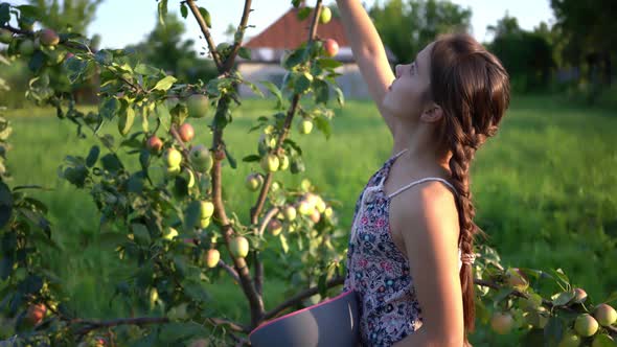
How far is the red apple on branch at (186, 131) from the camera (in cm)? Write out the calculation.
Endpoints: (186, 122), (186, 142)
True span ≈ 4.8 cm
Span in pixels = 142 − 122 = 20 px
Focal length ≈ 600 px
Depth = focal length × true span / span in pixels = 600 × 4.8 / 20 = 144.0 cm
